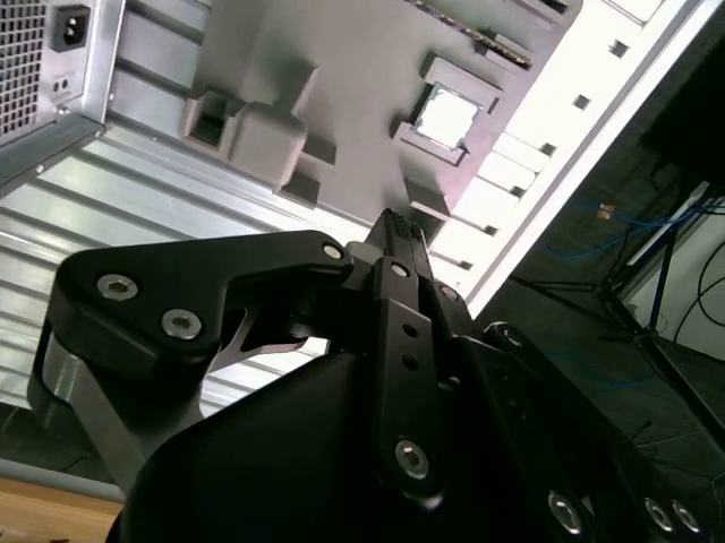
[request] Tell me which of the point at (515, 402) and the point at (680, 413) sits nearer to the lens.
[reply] point at (515, 402)
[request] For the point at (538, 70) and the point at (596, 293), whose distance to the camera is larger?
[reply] point at (596, 293)
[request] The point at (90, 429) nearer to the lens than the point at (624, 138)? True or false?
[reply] true
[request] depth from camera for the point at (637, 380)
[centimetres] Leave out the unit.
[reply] 169
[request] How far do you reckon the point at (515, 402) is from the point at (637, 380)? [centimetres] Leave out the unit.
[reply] 194
